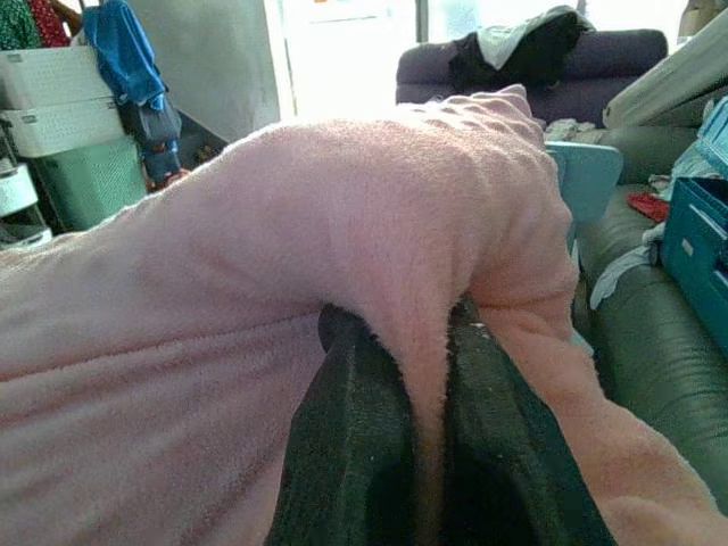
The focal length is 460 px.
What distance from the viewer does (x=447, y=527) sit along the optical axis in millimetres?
64

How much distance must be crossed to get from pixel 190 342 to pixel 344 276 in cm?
5.3

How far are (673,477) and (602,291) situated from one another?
1.052 m

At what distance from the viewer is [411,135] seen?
84 millimetres

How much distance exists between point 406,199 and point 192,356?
6.6 centimetres

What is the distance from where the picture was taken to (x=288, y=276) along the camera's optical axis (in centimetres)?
8.7

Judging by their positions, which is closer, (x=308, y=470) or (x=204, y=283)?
(x=308, y=470)

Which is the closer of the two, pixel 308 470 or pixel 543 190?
pixel 308 470

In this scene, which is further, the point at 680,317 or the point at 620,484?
the point at 680,317

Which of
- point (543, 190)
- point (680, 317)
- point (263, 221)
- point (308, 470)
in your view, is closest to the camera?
point (308, 470)

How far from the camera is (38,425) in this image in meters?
0.105

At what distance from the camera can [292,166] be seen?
85 millimetres

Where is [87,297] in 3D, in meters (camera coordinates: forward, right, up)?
(0.117, -0.069, -0.006)

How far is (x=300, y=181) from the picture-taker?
0.266 ft

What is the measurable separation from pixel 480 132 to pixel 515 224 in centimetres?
3.5

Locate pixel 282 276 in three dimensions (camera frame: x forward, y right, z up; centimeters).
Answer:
(8.8, -1.5, -0.1)

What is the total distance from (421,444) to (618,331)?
100.3 cm

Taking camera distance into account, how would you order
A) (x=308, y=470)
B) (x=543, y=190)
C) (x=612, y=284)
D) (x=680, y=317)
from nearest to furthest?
1. (x=308, y=470)
2. (x=543, y=190)
3. (x=680, y=317)
4. (x=612, y=284)

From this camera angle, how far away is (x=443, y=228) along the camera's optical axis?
69mm

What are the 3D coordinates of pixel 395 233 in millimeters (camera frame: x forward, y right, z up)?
(67, 5, 6)

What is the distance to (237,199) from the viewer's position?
0.305ft

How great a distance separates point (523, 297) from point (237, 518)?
88 mm

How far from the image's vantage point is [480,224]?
79 mm
